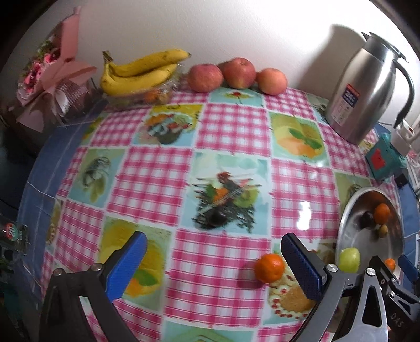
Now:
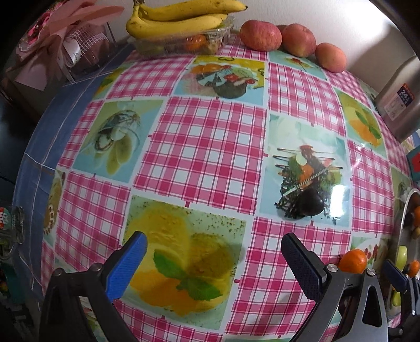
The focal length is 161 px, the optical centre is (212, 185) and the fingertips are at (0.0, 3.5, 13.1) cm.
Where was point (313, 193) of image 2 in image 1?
[218, 210]
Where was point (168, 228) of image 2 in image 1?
[124, 236]
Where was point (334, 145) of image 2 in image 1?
[255, 166]
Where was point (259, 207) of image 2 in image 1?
[180, 221]
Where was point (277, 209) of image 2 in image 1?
[193, 222]
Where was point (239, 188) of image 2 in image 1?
[167, 209]
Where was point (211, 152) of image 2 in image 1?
[151, 186]
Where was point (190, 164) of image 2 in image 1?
[138, 195]
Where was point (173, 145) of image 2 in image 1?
[129, 183]
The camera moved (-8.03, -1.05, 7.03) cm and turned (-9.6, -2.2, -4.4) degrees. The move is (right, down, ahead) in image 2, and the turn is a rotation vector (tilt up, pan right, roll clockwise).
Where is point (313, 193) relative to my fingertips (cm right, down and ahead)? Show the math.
Match in image 1: (218, 210)
Lens distortion: too large to triangulate
Estimated depth ~ 12.5 cm
Right of the camera ~ 9.0 cm
Down from the camera ~ 0.7 cm
Offset = (right, down, depth) - fingertips = (9.0, 0.7, 12.5) - (0.0, 3.5, 13.1) = (9.0, -2.8, -0.6) cm
Between the fingers? no
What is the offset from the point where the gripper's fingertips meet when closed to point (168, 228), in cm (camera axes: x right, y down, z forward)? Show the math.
Match in image 1: (124, 236)
Lens distortion: too large to triangulate
Estimated depth ~ 14.1 cm
Right of the camera ~ -4.1 cm
Down from the camera ~ 4.0 cm
Offset = (right, down, depth) - fingertips = (-4.1, 4.0, 14.1) - (0.0, 3.5, 13.1) = (-4.1, 0.5, 1.0) cm
Between the fingers? maybe
